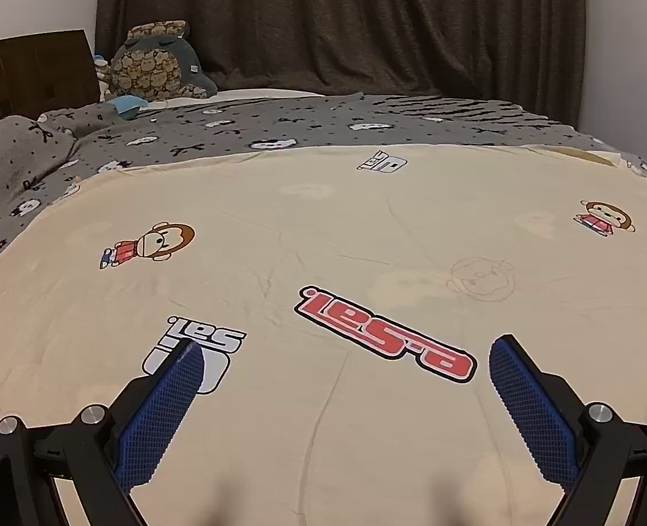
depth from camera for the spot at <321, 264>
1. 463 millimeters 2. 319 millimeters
2
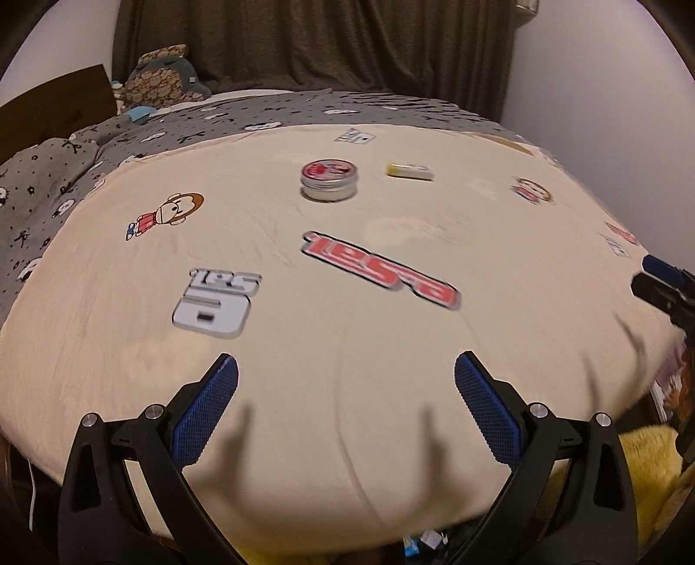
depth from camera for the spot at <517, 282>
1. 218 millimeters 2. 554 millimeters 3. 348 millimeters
1
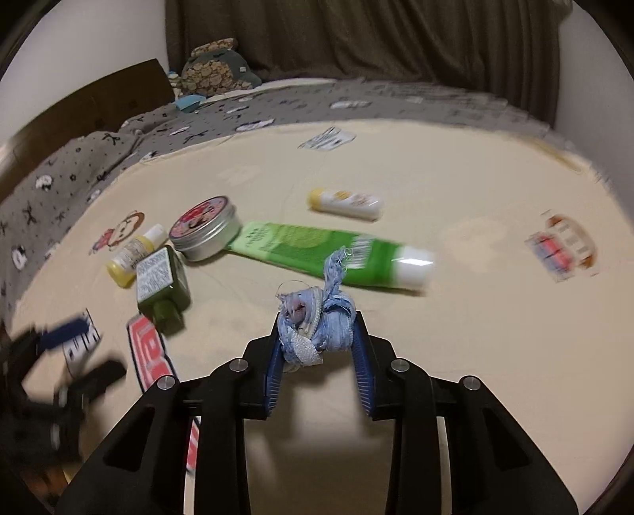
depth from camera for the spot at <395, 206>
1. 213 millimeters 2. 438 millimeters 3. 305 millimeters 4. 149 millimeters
1
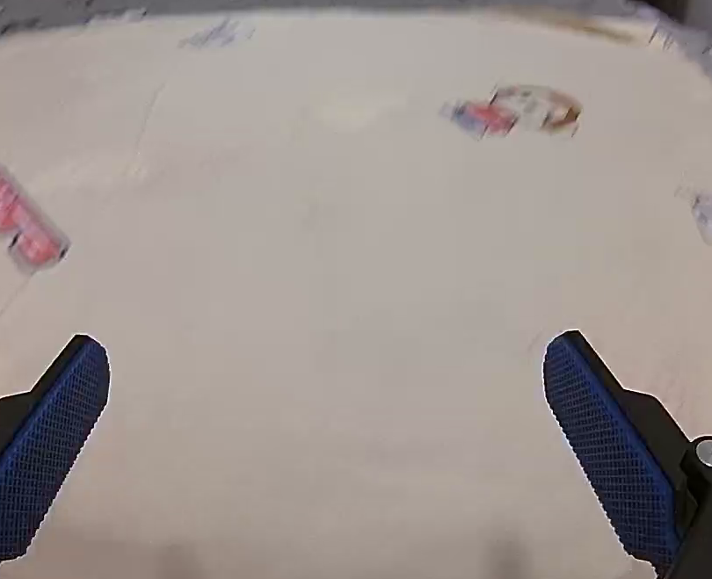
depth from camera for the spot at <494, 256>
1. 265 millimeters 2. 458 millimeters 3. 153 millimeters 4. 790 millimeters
1
